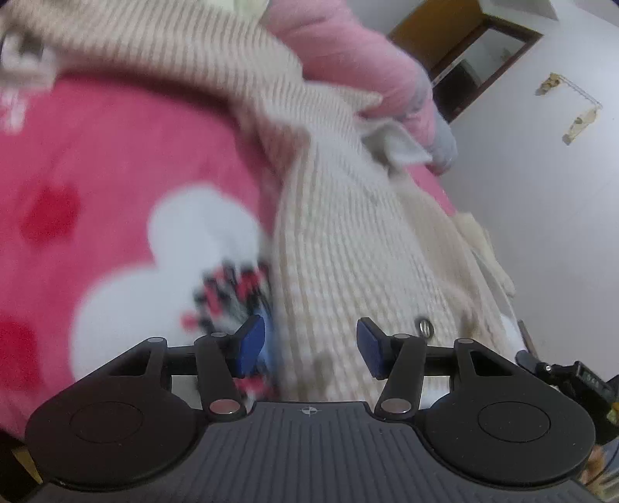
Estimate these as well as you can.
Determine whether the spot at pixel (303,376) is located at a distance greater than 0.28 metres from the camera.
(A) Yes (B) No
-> (B) No
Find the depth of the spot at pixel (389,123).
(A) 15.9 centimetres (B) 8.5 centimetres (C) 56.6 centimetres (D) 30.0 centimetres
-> (C) 56.6 centimetres
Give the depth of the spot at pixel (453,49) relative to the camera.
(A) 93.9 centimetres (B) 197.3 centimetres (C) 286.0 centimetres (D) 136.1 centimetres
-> (B) 197.3 centimetres
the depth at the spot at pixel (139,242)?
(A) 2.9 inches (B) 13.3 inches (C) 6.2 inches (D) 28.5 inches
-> (C) 6.2 inches
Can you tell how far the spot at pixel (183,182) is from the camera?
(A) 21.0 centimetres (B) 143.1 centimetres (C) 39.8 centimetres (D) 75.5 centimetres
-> (A) 21.0 centimetres
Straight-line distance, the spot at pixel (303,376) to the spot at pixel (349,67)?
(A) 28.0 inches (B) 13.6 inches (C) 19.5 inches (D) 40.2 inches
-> (A) 28.0 inches
